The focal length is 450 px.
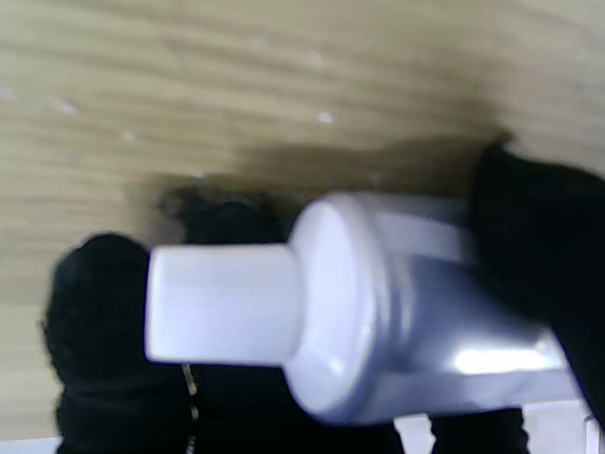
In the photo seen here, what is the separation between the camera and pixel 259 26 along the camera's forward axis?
0.045 metres

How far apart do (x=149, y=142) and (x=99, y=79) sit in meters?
0.011

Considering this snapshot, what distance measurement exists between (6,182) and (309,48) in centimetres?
4.7

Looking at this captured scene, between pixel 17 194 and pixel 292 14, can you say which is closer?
pixel 292 14

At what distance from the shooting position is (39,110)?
0.180 ft

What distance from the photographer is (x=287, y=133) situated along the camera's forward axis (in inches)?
2.35

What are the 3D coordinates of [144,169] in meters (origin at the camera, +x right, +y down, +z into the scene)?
(-0.021, -0.008, 0.065)

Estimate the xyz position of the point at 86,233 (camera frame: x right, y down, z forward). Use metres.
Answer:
(-0.038, 0.001, 0.086)

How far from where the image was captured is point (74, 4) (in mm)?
43

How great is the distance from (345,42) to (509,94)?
2.3cm

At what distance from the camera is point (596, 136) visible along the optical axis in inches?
2.40

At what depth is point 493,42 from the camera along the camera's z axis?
0.152 feet

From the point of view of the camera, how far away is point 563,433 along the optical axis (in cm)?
45.1

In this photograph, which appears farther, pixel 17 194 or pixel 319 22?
pixel 17 194

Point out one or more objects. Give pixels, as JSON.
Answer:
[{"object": "white cap", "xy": [222, 304]}]

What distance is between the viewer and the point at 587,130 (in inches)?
2.35

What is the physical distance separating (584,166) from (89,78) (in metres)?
0.071
